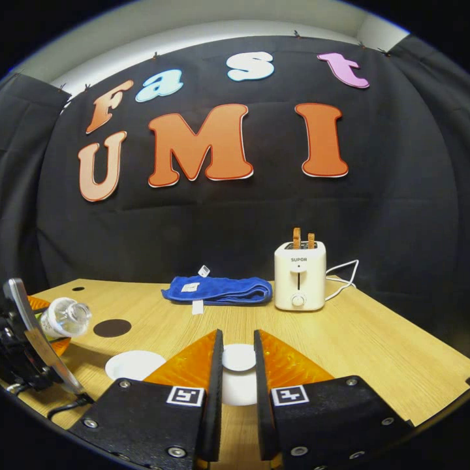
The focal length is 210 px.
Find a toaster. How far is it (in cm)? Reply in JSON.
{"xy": [299, 277], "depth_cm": 41.5}
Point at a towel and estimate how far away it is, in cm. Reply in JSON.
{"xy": [217, 289], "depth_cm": 56.0}
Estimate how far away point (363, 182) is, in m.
0.526
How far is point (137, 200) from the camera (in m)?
0.675
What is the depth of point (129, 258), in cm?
71.5
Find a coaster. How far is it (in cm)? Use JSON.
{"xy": [111, 328], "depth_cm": 36.8}
